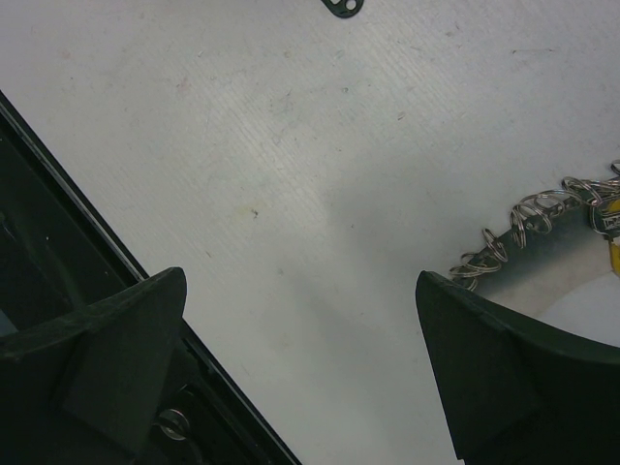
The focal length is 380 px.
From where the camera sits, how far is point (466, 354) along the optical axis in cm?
10.4

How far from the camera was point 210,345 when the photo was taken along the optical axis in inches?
11.93

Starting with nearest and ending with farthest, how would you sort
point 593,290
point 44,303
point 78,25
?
point 593,290 → point 78,25 → point 44,303

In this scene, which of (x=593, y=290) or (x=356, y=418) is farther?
(x=356, y=418)

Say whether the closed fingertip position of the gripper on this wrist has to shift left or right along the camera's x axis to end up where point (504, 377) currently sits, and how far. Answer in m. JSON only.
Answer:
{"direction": "right", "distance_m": 0.047}

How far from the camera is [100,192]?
0.986ft

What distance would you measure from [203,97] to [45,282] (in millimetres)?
224

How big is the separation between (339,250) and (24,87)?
279mm

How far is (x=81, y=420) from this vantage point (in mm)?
80

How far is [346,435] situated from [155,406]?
0.21 m

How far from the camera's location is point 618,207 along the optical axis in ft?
0.68

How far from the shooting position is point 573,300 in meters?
0.23

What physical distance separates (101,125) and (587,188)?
1.058ft

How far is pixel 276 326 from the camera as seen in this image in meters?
0.28

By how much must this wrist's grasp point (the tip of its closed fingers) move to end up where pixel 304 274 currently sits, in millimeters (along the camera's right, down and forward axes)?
(1, 12, 119)

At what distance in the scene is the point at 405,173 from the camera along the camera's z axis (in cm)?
23.7

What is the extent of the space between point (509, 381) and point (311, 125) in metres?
0.20

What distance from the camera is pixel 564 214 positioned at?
0.708ft

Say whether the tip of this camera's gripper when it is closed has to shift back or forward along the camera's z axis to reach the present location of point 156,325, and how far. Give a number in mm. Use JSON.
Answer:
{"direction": "back", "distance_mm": 29}

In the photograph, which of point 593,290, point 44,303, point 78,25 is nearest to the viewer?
point 593,290

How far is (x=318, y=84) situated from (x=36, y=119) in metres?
0.23

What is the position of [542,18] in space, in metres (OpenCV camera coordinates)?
(0.125, -0.113, 0.202)

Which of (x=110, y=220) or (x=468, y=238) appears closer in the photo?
(x=468, y=238)

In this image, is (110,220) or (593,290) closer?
(593,290)

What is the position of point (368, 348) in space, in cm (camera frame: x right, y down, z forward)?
(4.3, 8.2, 26.7)

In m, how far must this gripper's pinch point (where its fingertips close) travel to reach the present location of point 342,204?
0.11

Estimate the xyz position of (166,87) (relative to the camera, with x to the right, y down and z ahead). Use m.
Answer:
(-0.100, -0.101, 0.266)
